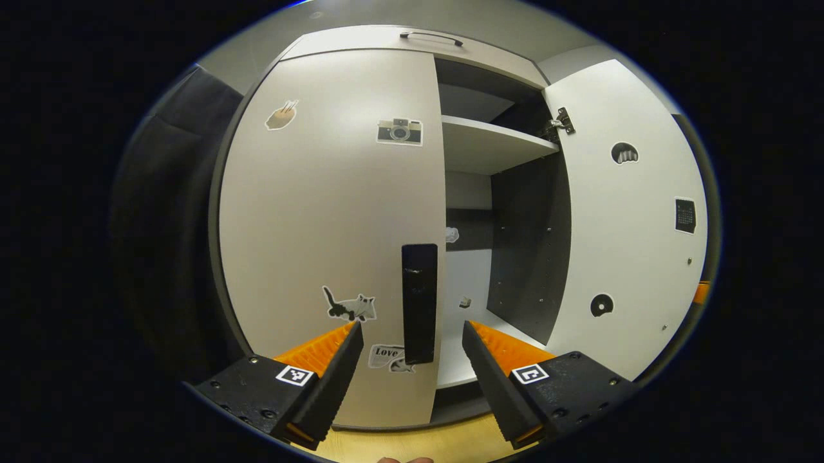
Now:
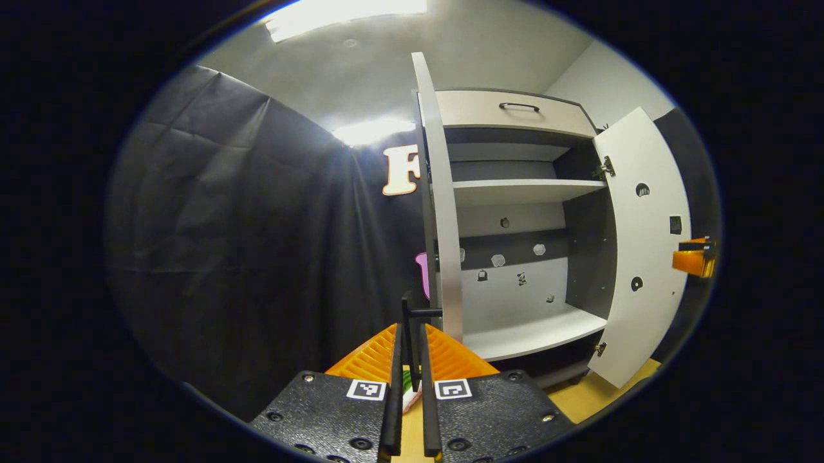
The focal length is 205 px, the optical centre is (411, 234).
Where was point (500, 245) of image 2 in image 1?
hidden
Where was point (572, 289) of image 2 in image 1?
[496, 294]
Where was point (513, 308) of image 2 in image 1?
hidden
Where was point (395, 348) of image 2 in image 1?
on the gripper
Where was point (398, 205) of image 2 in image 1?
hidden
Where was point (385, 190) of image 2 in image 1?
hidden
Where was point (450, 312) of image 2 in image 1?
moved
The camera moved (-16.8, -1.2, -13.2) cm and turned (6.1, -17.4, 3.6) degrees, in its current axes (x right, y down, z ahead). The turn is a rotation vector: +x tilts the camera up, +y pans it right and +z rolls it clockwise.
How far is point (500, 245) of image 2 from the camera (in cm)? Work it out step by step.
In image 1: hidden, so can't triangulate
Depth by eye ~ 54.2 cm
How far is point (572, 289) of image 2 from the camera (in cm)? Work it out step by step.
In image 1: (496, 294)
Lens distortion: too large to triangulate
Depth by eye ~ 47.7 cm
